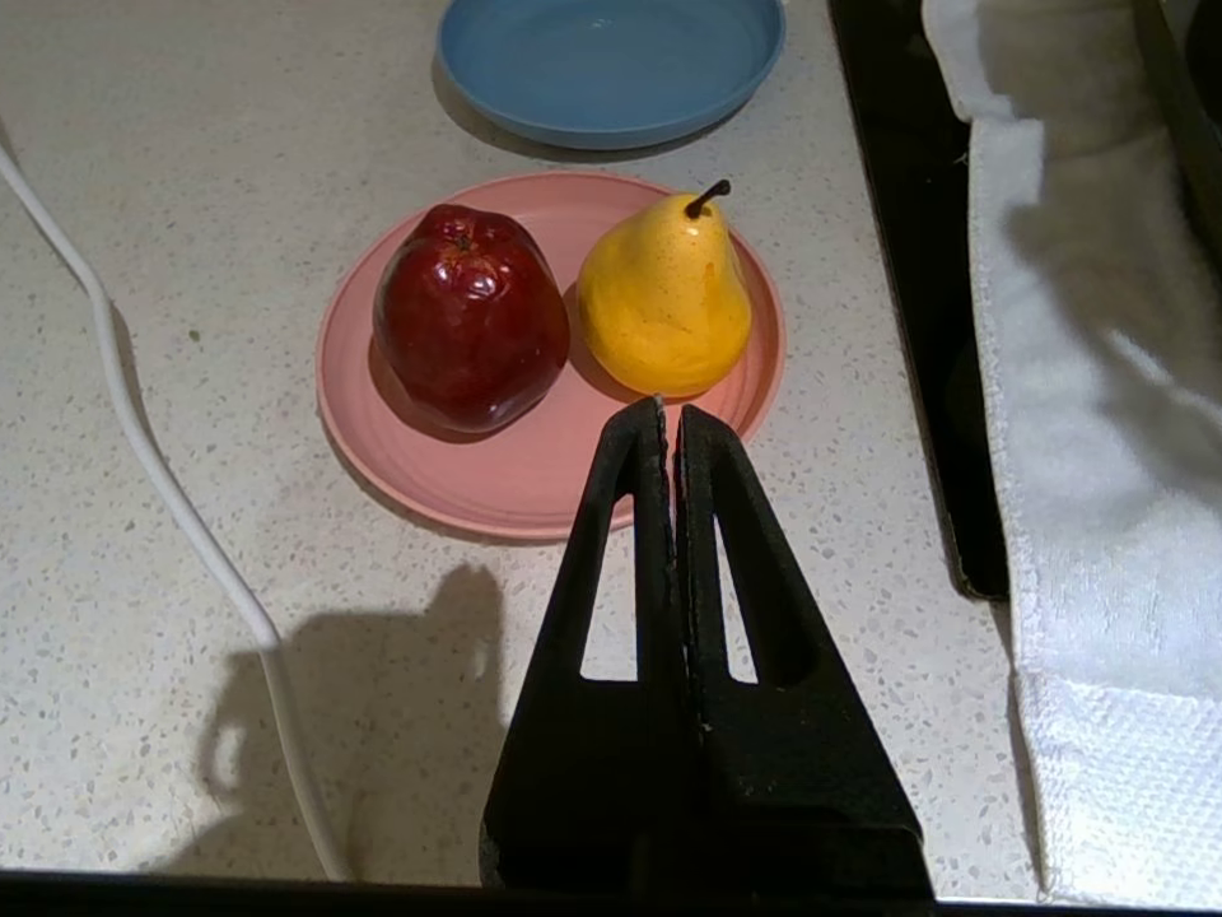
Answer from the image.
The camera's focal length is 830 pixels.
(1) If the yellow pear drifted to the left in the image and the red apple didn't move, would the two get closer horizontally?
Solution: yes
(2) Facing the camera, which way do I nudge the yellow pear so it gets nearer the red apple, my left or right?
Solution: right
